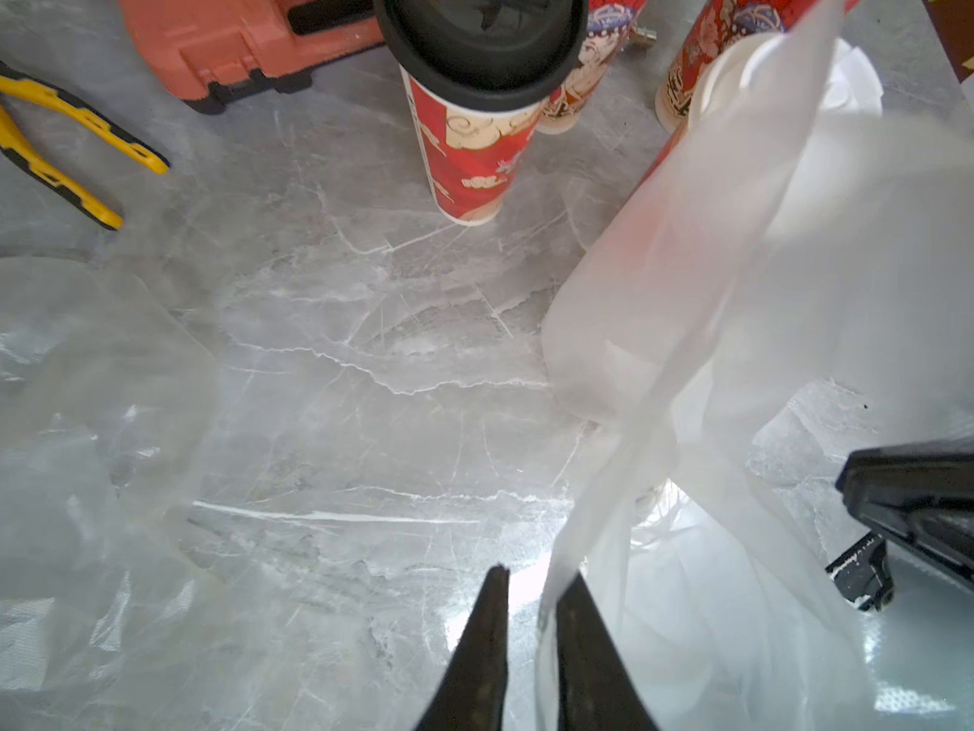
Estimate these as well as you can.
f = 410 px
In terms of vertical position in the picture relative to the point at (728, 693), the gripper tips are further up.
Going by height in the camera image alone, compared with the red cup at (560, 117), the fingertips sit lower.
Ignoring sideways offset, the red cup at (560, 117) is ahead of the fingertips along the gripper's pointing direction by 314 millimeters.
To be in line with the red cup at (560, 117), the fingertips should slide 24 millimeters to the right.
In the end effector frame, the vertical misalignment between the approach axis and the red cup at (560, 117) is 103 millimeters up.
